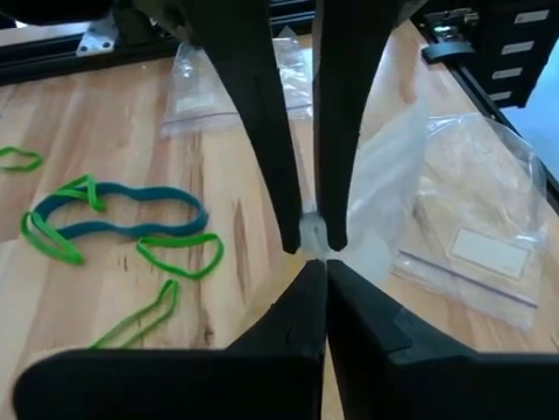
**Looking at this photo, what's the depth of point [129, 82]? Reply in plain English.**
From the viewpoint of this photo, point [129, 82] is 48.3 centimetres away.

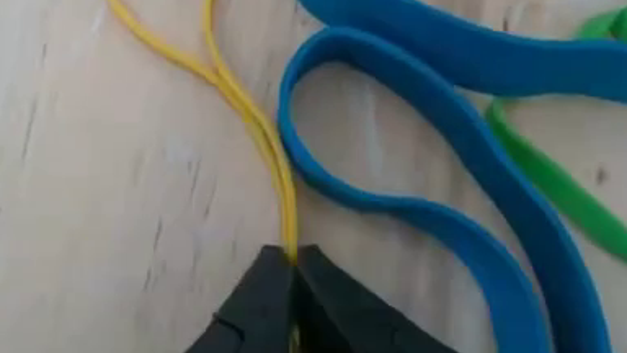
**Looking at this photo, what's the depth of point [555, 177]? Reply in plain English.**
From the viewpoint of this photo, point [555, 177] is 13.0 centimetres away.

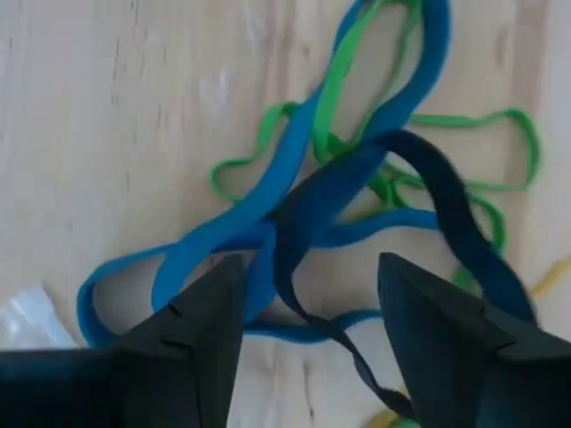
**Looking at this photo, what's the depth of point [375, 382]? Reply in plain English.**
From the viewpoint of this photo, point [375, 382] is 15.5 centimetres away.

